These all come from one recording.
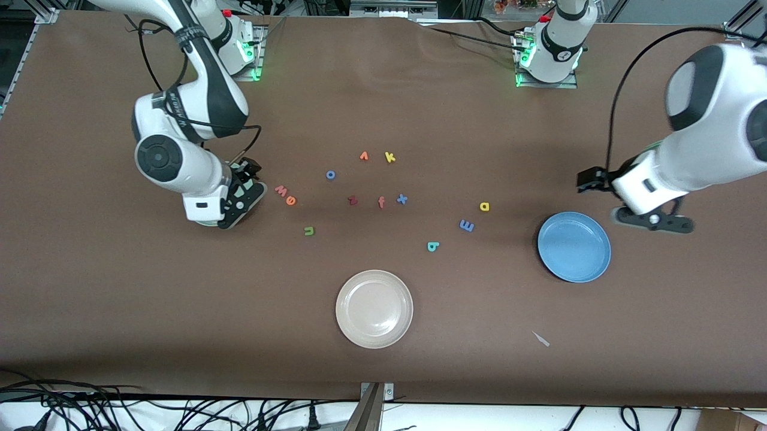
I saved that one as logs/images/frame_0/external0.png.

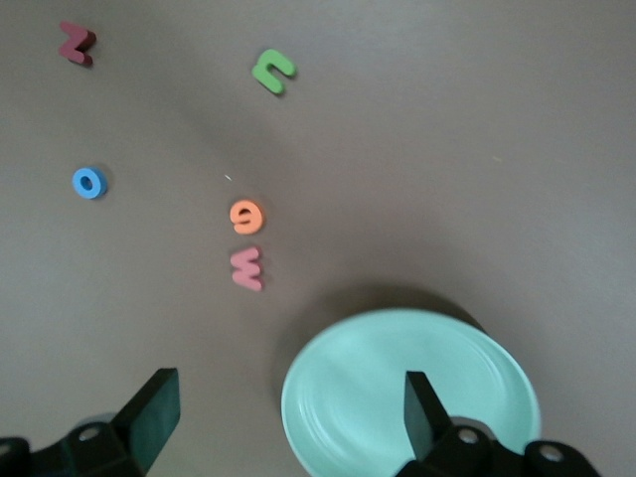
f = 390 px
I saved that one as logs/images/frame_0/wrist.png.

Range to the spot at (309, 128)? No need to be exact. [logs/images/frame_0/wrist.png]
~276 mm.

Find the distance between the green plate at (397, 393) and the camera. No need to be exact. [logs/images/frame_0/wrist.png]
~320 mm.

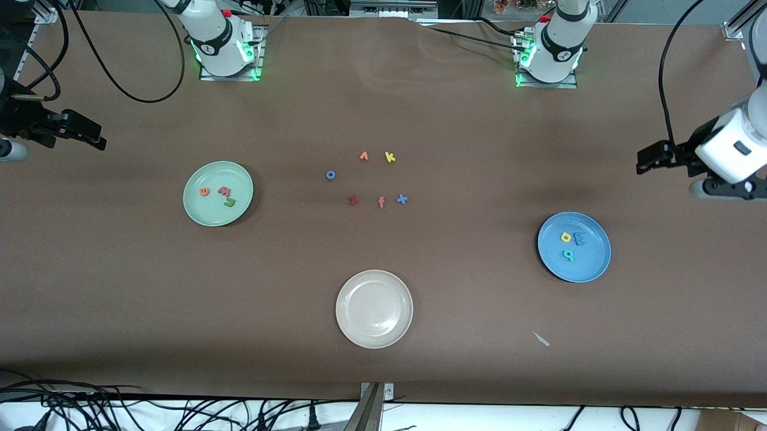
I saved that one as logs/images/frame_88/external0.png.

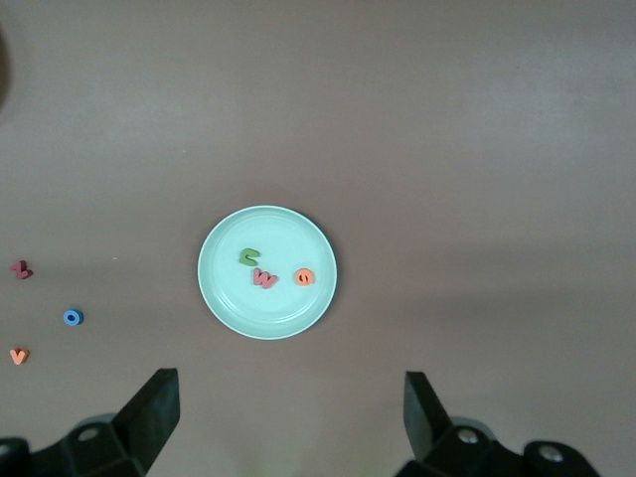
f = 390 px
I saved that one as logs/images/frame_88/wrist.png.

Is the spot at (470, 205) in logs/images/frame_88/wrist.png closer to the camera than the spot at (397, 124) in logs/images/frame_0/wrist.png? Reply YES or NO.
NO.

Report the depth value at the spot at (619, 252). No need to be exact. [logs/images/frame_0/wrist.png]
~267 mm.

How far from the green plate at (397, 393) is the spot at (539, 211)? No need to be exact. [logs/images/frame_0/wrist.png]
~181 mm.

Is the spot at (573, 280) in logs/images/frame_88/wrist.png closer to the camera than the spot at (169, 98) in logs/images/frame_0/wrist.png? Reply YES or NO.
NO.

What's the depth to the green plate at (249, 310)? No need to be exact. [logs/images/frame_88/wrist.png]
~577 mm.

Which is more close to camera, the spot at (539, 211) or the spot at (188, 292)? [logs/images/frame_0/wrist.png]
The spot at (539, 211).

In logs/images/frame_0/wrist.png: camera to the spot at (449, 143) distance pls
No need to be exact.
~264 mm.

